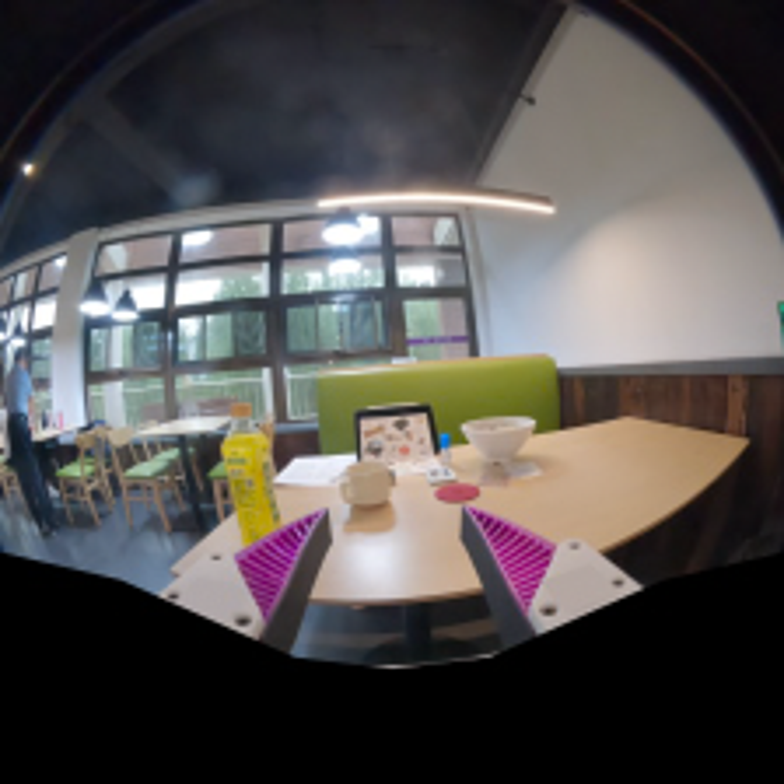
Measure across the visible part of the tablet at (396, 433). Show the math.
Physical size ≈ 24.3 cm
Opposite edges: (359, 438), (435, 429)
Size in pixels = √((435 - 359)² + (438 - 429)²) = 77 px
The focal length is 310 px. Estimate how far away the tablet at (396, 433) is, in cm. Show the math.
Distance from the camera = focal length × physical size / size in pixels = 310 × 24.3 / 77 = 97.8 cm
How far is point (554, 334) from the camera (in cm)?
206.1
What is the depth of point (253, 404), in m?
3.234
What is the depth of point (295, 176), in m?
2.588
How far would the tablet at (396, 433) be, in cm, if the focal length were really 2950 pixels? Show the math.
Distance from the camera = focal length × physical size / size in pixels = 2950 × 24.3 / 77 = 931.0 cm
